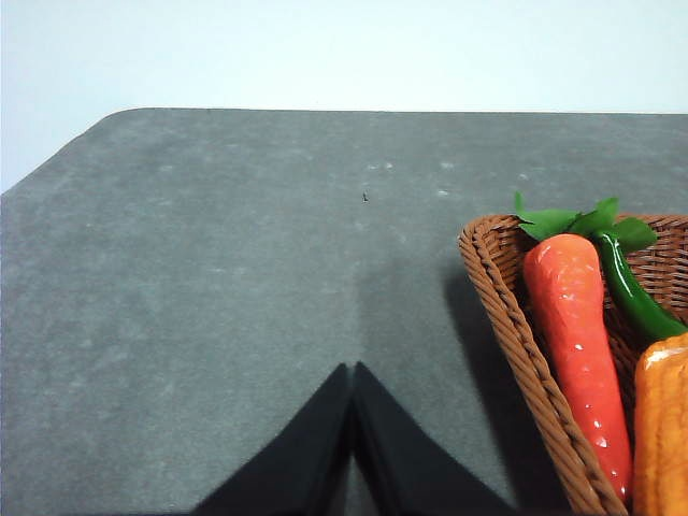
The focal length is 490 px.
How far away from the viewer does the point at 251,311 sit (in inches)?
13.19

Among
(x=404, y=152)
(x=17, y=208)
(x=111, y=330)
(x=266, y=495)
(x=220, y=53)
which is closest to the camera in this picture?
(x=266, y=495)

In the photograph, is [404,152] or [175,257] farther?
[404,152]

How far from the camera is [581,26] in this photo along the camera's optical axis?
675 mm

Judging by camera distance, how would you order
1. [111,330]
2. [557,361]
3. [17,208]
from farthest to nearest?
[17,208] → [111,330] → [557,361]

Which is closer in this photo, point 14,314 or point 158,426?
point 158,426

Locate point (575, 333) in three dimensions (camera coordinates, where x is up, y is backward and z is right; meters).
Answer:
(-0.038, -0.247, 0.109)

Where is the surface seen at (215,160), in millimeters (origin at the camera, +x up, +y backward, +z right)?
(110, -557, -162)

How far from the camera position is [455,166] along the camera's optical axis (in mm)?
559

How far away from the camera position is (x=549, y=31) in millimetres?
678

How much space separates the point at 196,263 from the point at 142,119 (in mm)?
403

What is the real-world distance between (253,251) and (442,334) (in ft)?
0.56

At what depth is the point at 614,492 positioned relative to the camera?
15.9 centimetres

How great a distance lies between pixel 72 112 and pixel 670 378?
0.79 metres

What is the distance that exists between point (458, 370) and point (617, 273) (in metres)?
0.11

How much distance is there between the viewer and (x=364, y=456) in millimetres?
94

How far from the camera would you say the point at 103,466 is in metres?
0.23

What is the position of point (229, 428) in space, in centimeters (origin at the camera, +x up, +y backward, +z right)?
(-8.9, -25.5, -6.7)

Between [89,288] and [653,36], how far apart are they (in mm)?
767

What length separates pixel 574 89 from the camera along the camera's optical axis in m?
0.72

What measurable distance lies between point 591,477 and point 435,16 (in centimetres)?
63.9

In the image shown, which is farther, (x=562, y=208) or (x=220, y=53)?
(x=220, y=53)

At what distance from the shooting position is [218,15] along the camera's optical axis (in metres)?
0.66
